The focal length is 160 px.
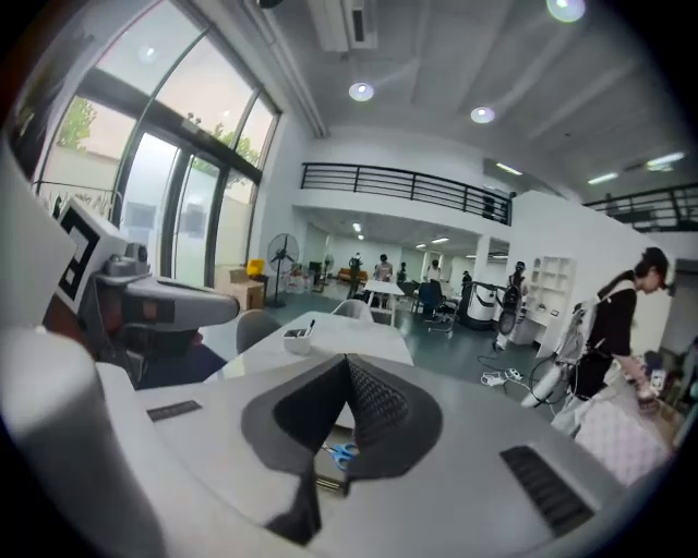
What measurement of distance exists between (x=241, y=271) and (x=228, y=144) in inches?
89.52

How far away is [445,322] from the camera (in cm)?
340.5

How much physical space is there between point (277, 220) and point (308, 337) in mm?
3696

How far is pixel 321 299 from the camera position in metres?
4.127

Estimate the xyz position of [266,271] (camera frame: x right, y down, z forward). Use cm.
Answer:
(-187.0, -7.3, 349.1)

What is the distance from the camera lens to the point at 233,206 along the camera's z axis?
2578 mm

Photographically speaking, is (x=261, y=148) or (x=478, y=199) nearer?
(x=261, y=148)

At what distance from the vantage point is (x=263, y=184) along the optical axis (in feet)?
9.719

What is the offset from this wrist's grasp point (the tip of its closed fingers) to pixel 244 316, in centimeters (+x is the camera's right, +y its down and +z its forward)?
(-51.1, 15.4, 61.6)

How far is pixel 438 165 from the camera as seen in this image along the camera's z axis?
3.519 metres

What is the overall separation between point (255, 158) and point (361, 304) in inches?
146.74

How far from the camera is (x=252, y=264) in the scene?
2.951 meters

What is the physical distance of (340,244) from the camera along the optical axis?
322.65 inches

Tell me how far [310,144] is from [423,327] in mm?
5632

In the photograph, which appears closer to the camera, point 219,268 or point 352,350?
point 352,350

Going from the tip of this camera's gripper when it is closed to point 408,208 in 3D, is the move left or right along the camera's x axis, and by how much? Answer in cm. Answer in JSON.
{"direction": "right", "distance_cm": 141.7}

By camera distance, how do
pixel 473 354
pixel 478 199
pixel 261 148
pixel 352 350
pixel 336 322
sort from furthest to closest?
pixel 478 199 > pixel 261 148 > pixel 473 354 > pixel 336 322 > pixel 352 350

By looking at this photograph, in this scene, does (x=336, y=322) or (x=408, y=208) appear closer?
(x=336, y=322)

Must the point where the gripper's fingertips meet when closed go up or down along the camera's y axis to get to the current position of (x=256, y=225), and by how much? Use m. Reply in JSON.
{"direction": "up", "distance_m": 1.094}

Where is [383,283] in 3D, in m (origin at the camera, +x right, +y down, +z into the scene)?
(0.640, 0.165, 3.027)

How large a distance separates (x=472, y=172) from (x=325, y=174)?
4031 millimetres

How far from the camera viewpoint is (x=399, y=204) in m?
3.653

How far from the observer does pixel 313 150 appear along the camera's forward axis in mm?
3995

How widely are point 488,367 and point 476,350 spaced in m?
0.542

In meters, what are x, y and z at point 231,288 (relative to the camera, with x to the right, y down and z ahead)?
(-1.882, 0.211, 2.302)

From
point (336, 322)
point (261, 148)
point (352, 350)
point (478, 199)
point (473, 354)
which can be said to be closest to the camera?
point (352, 350)

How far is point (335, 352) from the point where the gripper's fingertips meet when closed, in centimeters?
61.5
